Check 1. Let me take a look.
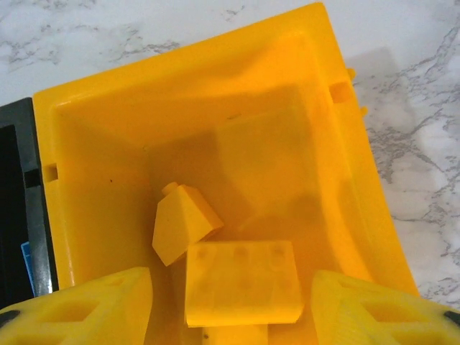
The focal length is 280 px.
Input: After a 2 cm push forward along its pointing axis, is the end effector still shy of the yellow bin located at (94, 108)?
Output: yes
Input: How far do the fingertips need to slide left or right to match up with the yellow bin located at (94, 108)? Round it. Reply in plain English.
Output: 6 cm left, more or less.
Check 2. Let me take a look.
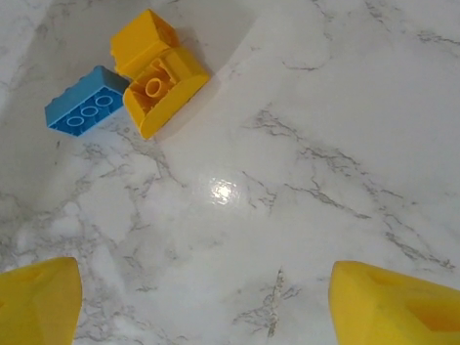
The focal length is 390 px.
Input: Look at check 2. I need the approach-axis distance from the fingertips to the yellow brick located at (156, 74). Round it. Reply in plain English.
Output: The yellow brick located at (156, 74) is 19 cm ahead.
